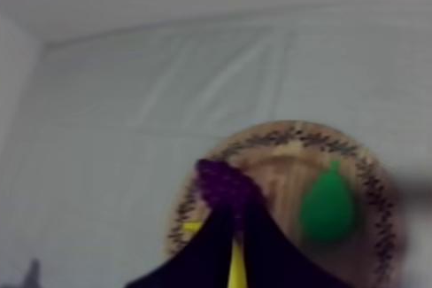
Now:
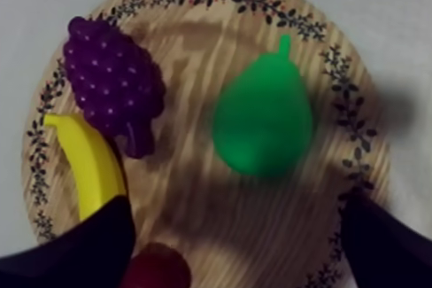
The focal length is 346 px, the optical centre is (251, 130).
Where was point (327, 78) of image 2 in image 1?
[360, 179]
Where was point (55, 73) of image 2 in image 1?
[186, 196]
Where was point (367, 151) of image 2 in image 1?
[389, 216]
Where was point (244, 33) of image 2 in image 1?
[309, 159]
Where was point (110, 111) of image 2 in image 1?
[238, 215]
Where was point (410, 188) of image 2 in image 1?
[421, 233]
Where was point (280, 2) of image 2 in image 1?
[328, 137]
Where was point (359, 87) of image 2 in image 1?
[380, 179]
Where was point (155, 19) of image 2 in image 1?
[252, 156]
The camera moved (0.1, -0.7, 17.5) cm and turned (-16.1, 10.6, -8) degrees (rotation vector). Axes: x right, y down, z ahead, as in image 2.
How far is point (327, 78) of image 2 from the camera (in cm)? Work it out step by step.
Match in image 1: (360, 179)
Lens distortion: too large to triangulate
Estimated depth ≈ 23.3 cm
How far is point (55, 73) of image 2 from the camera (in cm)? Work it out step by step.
Match in image 1: (186, 196)
Lens distortion: too large to triangulate
Estimated depth ≈ 27.0 cm
